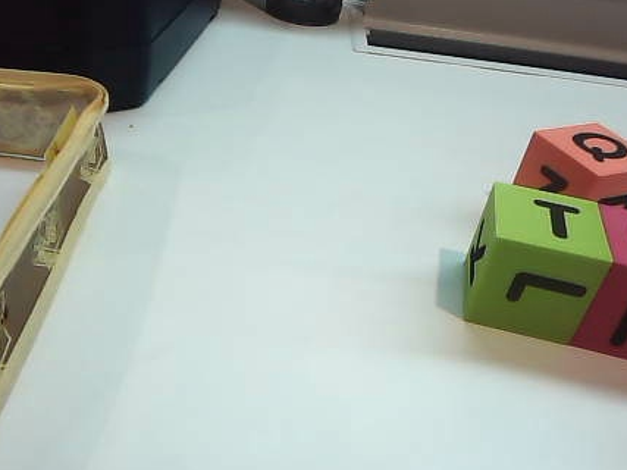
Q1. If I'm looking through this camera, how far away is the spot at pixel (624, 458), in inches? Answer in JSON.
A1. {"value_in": 10.5}

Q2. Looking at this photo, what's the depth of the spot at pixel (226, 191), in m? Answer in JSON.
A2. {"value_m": 0.385}

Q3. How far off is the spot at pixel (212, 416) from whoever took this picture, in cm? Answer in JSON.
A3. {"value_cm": 25.2}

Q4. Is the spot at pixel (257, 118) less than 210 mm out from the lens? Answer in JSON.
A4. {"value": false}

